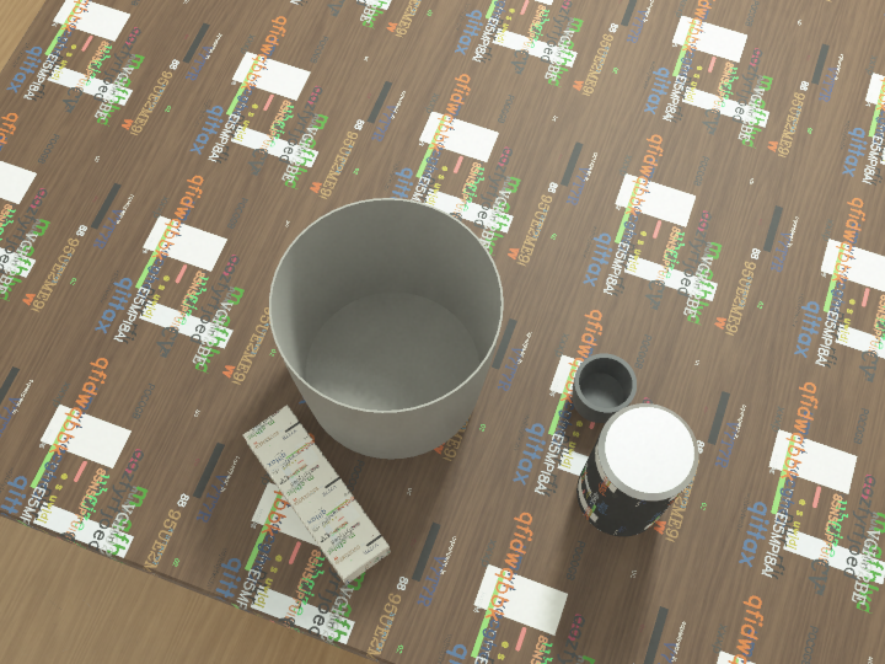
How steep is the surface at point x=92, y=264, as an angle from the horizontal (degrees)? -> 0
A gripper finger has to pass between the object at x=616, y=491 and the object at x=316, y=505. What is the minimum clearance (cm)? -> 14.5
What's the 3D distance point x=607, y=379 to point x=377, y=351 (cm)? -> 18.2
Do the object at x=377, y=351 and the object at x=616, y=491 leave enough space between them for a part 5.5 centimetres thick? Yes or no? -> yes
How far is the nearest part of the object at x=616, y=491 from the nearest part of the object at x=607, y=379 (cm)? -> 2.2
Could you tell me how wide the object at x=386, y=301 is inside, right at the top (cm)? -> 15.4
